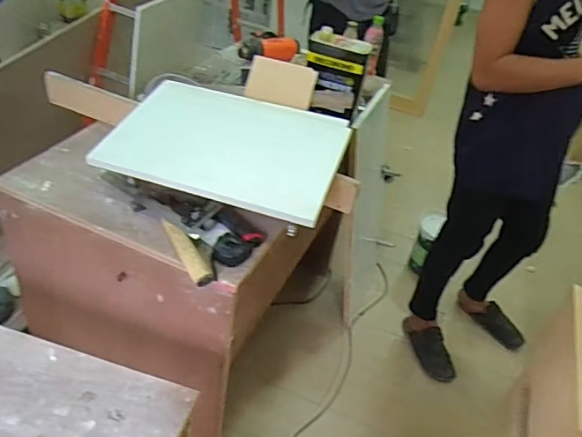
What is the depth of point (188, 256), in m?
1.04
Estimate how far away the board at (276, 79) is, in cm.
142.6
